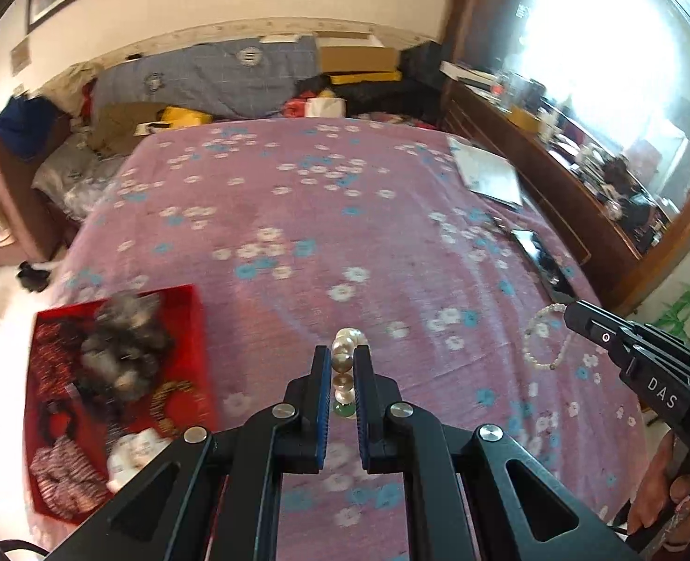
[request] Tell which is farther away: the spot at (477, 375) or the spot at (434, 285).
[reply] spot at (434, 285)
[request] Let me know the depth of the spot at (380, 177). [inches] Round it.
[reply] 19
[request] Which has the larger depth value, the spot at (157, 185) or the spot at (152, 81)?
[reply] spot at (152, 81)
